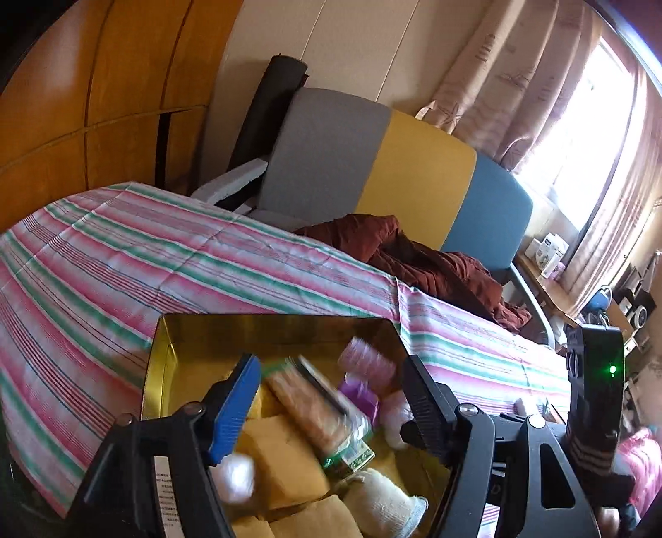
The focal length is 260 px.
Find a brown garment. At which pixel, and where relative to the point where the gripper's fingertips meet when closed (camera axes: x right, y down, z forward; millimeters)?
(414,257), offset (212, -116, 478)

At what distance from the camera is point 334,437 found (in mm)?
187

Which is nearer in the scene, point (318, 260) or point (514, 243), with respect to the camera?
point (318, 260)

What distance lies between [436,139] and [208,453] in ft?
3.450

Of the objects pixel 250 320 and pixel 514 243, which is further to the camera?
pixel 514 243

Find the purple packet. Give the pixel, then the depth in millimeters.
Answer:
(360, 397), 235 millimeters

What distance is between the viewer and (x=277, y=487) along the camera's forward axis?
138mm

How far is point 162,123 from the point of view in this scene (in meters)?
0.699

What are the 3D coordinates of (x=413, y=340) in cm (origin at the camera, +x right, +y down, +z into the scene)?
(13.7, 8.4, 39.7)

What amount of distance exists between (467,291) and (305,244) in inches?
16.03

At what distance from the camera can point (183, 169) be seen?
98.5 cm

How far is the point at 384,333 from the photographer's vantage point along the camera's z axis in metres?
0.316

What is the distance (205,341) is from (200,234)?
240 millimetres

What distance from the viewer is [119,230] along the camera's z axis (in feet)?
1.156

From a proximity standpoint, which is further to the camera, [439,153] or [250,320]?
[439,153]

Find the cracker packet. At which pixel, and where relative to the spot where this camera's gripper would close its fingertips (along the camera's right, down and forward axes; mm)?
(315, 410), offset (-12, 70, 75)

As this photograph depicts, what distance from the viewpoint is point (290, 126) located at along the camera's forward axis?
0.811 meters

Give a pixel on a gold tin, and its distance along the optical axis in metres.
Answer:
(166, 344), 0.233 metres

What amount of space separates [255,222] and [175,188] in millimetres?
842

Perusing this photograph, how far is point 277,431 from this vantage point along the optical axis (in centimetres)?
18.3

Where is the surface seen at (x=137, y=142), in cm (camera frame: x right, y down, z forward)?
(-71.9, -54.9, 62.5)
